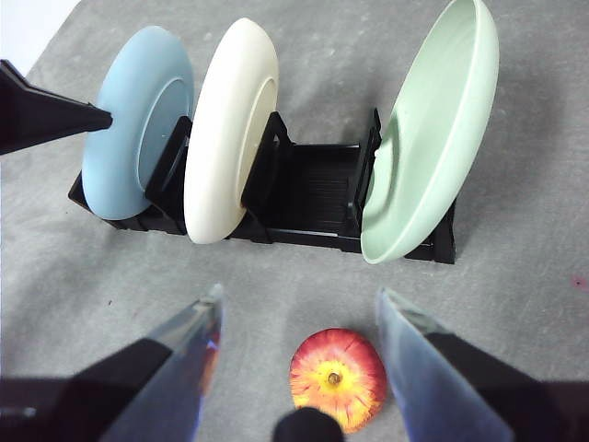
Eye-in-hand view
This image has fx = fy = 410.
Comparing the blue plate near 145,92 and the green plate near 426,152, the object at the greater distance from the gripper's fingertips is the blue plate.
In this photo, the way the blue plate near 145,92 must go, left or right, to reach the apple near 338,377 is right.
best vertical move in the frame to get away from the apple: up
